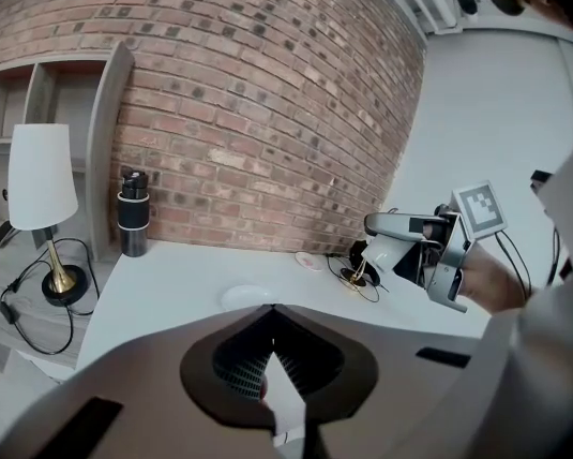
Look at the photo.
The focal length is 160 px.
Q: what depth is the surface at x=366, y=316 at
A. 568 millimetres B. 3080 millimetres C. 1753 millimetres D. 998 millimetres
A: A.
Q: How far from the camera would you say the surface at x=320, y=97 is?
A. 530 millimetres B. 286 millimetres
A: A.
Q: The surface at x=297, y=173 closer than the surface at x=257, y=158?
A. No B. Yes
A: A.
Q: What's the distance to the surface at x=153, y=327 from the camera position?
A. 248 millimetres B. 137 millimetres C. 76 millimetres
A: A.
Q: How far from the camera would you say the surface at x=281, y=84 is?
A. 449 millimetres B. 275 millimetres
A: A.
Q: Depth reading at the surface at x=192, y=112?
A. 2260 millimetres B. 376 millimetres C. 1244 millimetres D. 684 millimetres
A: B.
